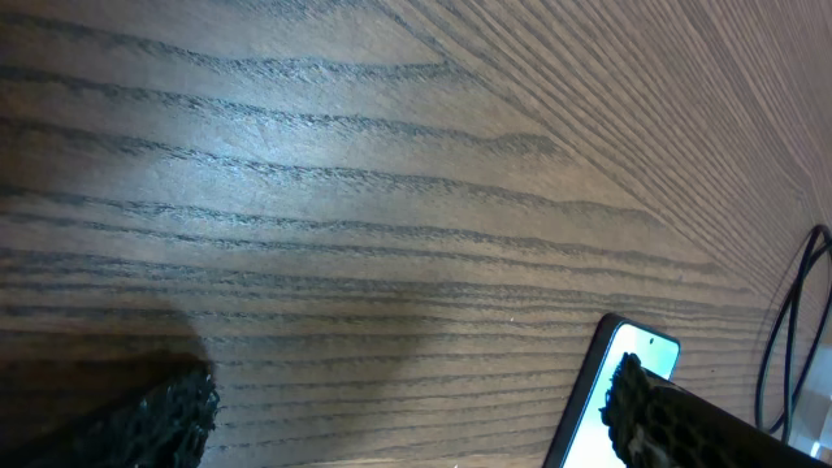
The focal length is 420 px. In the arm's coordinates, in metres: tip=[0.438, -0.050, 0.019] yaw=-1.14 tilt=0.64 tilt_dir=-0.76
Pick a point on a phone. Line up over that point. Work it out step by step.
Phone: at (581, 443)
Spot straight below the gripper: (355, 335)
Error right in the image ≈ 0.106 m
Error up in the image ≈ -0.080 m
Image right, in the arm's axes = (cos(yaw), sin(yaw)) = (cos(-1.14), sin(-1.14)) = (0.418, -0.909)
Image up, in the arm's axes = (-sin(yaw), cos(yaw)) = (0.909, 0.418)
Move = error right * image right + error up * image up = 0.106 * (0.418, -0.909) + (-0.080) * (0.909, 0.418) = (-0.028, -0.130) m
Goal = tip + move = (0.438, -0.050) + (-0.028, -0.130) = (0.410, -0.180) m
Length of the move = sqrt((-0.028)^2 + (-0.130)^2) = 0.133 m
Lined up before moving (within 0.02 m)? 0.133 >= 0.02, so no
